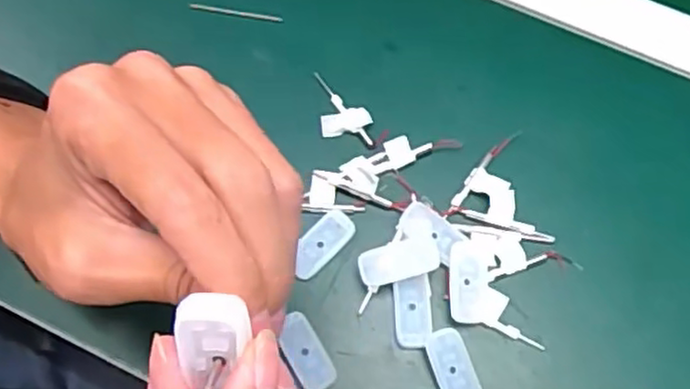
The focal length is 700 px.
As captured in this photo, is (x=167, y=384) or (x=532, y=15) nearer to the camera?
(x=167, y=384)

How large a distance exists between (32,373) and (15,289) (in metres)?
0.161

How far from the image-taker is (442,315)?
388mm

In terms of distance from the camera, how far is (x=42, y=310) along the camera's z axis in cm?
39.0

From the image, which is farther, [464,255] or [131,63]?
[464,255]

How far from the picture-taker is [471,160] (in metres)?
0.418

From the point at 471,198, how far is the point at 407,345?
0.307 ft

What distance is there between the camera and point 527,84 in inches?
17.47

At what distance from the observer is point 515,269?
1.301 ft

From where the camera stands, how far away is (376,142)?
42.1 centimetres

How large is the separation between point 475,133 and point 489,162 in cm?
2.1

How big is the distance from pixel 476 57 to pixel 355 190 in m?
0.127

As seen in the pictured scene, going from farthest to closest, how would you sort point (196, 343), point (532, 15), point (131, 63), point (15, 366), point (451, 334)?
point (15, 366) > point (532, 15) > point (451, 334) > point (131, 63) > point (196, 343)

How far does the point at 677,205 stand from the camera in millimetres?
427

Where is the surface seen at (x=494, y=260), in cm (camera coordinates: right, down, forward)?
(8.5, 3.7, 39.5)

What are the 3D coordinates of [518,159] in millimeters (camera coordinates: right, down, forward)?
(105, -21, 421)

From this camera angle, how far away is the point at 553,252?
1.317ft

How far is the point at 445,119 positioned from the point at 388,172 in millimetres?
51

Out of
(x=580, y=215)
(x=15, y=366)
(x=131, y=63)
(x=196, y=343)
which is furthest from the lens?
(x=15, y=366)

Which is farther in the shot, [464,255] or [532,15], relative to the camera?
[532,15]

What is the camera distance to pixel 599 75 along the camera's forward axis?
17.73 inches

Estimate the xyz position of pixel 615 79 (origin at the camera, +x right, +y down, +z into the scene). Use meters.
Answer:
(0.175, -0.074, 0.450)

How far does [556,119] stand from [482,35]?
0.251 ft
